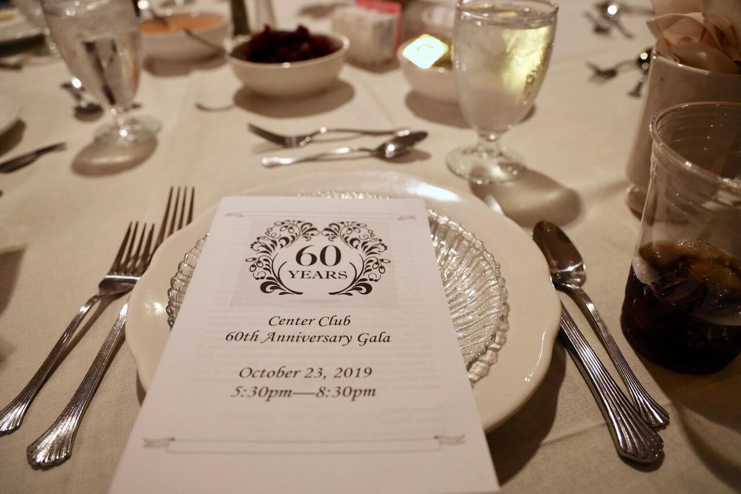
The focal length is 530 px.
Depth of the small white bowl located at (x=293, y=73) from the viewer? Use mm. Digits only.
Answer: 570
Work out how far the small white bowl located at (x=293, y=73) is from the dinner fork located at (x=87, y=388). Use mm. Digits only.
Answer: 397
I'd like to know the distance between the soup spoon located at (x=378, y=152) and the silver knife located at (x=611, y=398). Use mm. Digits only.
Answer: 305
